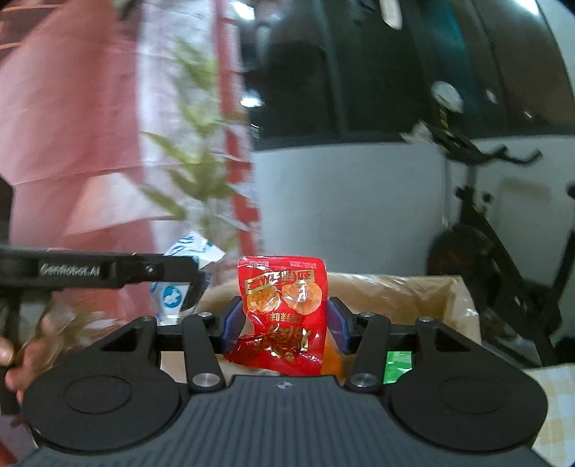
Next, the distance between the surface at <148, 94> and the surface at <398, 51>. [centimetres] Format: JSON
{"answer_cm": 162.2}

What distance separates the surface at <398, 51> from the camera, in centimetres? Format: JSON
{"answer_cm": 135.3}

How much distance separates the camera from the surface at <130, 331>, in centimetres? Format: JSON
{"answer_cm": 7.5}

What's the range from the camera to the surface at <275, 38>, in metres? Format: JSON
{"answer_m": 1.222}

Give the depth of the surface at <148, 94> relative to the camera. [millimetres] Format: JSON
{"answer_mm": 551}

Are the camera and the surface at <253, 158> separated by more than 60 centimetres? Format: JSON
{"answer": true}

